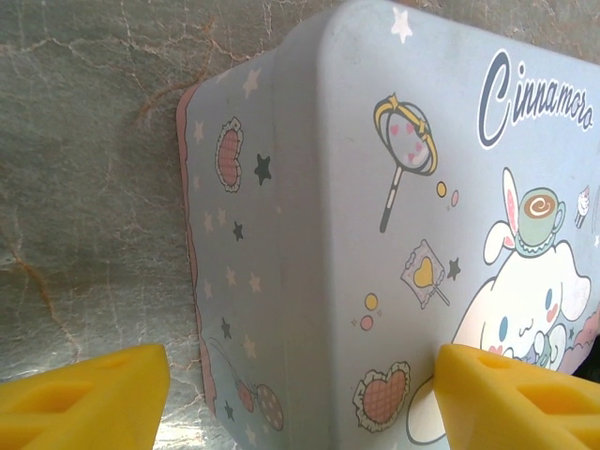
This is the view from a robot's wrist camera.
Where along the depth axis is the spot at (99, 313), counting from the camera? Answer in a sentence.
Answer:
The spot at (99, 313) sits 112 mm from the camera.
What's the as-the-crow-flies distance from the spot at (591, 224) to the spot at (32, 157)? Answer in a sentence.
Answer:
The vector from the spot at (591, 224) to the spot at (32, 157) has a length of 197 mm.
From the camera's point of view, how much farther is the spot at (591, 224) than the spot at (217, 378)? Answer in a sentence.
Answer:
The front-to-back separation from the spot at (217, 378) back to the spot at (591, 224) is 25 mm.
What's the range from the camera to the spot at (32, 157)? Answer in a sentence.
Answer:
The spot at (32, 157) has a depth from the camera of 97 mm.
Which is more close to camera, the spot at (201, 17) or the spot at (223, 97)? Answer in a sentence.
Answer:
When the spot at (201, 17) and the spot at (223, 97) are compared by distance to the camera, the closer is the spot at (223, 97).
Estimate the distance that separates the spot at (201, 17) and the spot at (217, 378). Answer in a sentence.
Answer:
The direct distance between the spot at (201, 17) and the spot at (217, 378) works out to 119 mm.
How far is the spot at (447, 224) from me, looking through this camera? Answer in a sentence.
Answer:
The camera is separated from the spot at (447, 224) by 85 mm.
